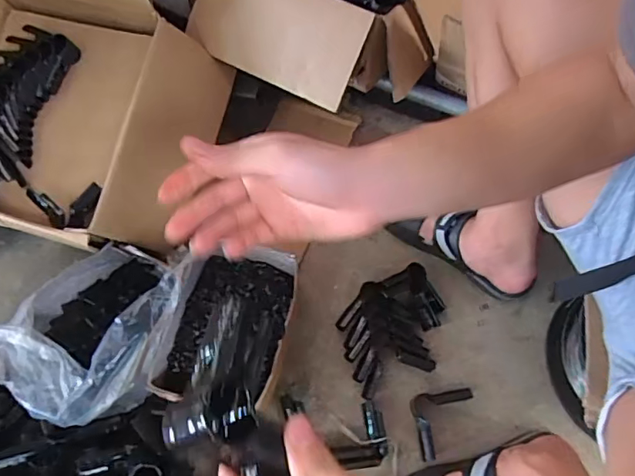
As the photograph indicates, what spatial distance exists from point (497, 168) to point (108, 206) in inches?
19.81

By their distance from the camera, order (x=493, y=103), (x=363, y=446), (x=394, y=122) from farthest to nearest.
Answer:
(x=394, y=122)
(x=363, y=446)
(x=493, y=103)

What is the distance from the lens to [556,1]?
44.4cm

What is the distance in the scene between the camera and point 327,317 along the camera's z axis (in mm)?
724

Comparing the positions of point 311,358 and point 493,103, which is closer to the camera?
point 493,103

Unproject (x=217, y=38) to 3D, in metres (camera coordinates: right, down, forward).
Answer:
(-0.144, -0.288, 0.718)

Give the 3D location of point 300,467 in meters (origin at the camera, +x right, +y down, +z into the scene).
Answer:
(-0.008, 0.109, 0.237)

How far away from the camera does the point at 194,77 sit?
70.7 centimetres

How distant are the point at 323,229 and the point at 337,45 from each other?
39.1cm

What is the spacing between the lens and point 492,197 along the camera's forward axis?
380 millimetres

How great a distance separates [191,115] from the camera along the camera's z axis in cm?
71.9

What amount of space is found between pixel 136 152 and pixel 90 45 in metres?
0.210

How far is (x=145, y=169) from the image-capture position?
0.687 metres

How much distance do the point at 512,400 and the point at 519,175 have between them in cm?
42.7

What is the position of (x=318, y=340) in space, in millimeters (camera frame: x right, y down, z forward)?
(2, 147, 711)

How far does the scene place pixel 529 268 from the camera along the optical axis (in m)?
0.667

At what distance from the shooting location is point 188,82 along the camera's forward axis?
70.1 centimetres

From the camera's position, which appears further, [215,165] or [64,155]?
[64,155]

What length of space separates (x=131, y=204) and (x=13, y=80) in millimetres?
260

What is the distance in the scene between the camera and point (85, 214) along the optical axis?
0.685 metres

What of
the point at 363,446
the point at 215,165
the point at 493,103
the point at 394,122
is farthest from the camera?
the point at 394,122

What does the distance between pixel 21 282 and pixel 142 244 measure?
228 mm
